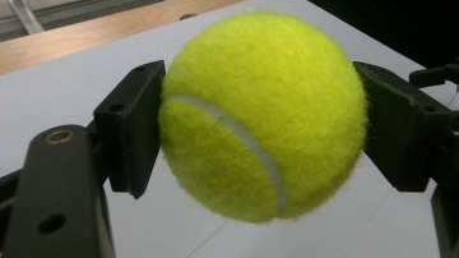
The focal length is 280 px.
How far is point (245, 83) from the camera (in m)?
0.076
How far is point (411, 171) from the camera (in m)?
0.083
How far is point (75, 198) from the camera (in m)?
0.054
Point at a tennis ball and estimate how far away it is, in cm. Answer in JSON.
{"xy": [263, 114], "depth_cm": 7.4}
